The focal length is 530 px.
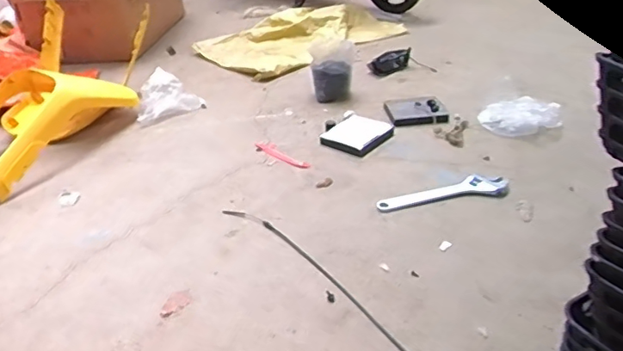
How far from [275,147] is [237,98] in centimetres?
46.4

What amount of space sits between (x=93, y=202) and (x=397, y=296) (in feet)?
2.861

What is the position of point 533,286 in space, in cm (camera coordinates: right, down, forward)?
(44.5, 22.3, 106.0)

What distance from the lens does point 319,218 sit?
1354 mm

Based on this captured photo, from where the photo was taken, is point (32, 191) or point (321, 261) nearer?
point (321, 261)

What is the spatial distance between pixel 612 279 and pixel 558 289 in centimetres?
43.2

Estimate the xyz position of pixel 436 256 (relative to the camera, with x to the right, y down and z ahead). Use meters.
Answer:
(0.284, 0.184, 1.200)

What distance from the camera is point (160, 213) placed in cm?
138.2

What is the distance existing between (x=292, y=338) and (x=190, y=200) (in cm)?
56.8

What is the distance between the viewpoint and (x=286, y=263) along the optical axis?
120.0 centimetres

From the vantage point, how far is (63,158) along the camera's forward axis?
5.691ft

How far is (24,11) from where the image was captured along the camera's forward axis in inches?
98.83

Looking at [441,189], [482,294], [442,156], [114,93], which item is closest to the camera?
[482,294]

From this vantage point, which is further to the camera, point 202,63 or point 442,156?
point 202,63

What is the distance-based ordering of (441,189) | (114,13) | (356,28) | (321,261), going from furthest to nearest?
(356,28), (114,13), (441,189), (321,261)

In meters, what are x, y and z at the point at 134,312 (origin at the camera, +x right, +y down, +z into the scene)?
(-0.365, 0.283, 1.094)

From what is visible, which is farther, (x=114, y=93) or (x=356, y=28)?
(x=356, y=28)

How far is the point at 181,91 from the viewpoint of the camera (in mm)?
1948

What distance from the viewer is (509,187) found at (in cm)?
140.1

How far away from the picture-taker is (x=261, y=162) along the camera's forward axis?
1.617 meters

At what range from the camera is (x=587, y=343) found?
0.694 meters

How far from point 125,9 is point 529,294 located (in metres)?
2.102

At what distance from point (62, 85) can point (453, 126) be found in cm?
125.7
